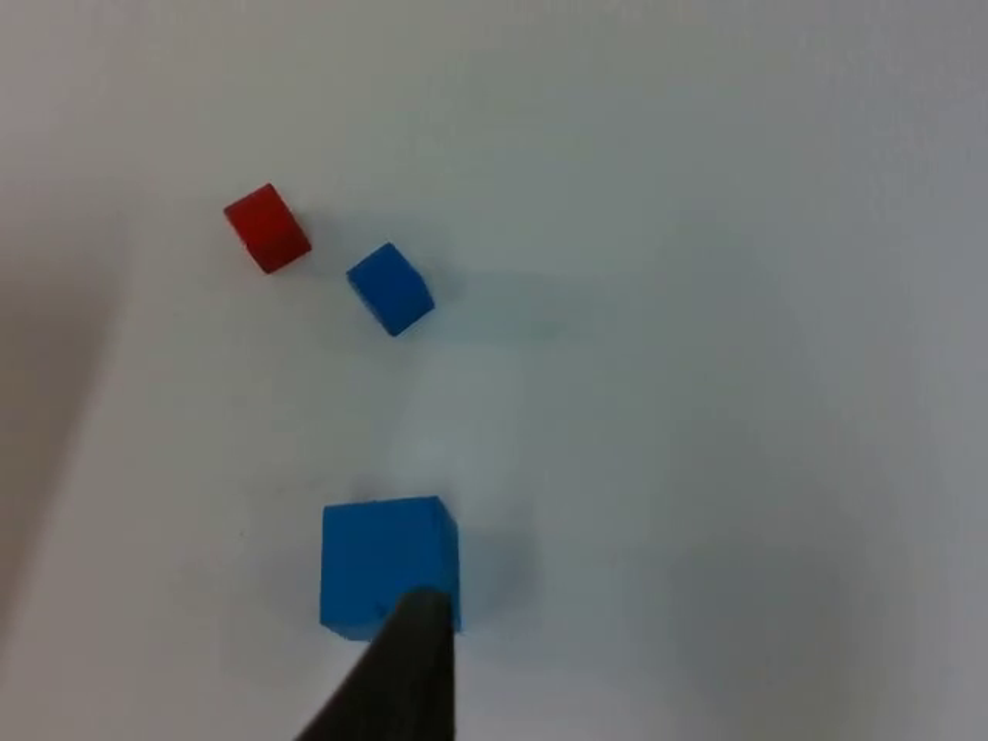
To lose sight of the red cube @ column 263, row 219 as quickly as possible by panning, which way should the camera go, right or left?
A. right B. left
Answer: A.
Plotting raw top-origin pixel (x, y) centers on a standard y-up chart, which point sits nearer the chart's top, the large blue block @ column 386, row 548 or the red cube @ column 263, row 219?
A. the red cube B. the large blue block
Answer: B.
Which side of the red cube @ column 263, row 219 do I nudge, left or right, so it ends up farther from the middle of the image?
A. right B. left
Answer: A.
